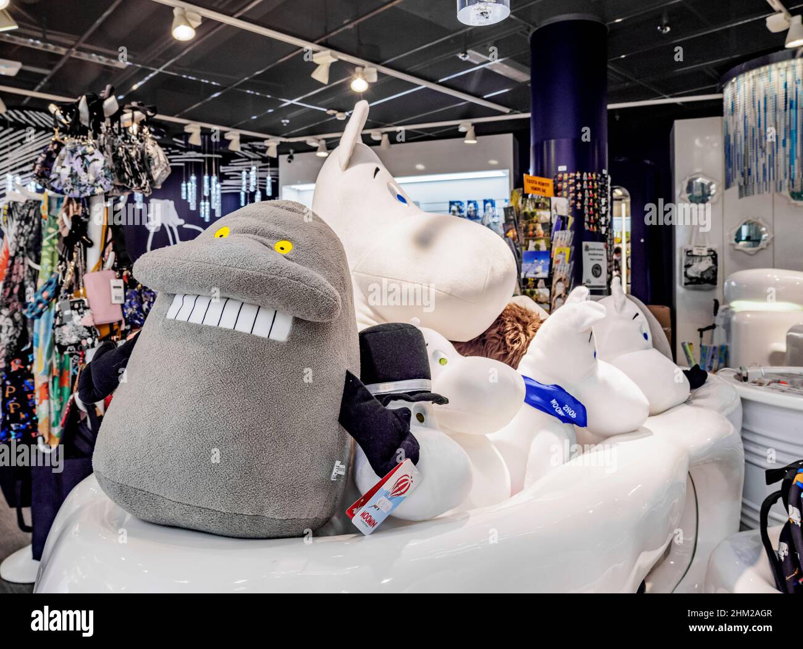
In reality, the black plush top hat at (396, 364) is 0.11 metres wide.
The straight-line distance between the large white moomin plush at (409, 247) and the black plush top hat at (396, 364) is 0.34 metres.
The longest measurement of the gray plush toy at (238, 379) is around 0.44 metres.
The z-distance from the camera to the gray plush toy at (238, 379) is 1.04 metres.
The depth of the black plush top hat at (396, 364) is 1.20 metres.
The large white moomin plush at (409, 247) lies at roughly 1.48 metres from the camera.
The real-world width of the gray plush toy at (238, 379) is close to 0.28 metres.
